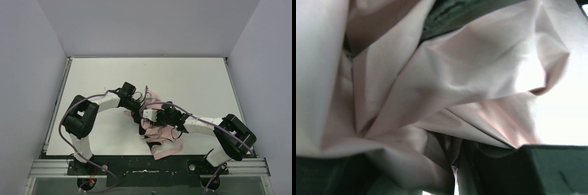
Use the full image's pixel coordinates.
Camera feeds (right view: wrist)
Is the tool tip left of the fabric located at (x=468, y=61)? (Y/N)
Y
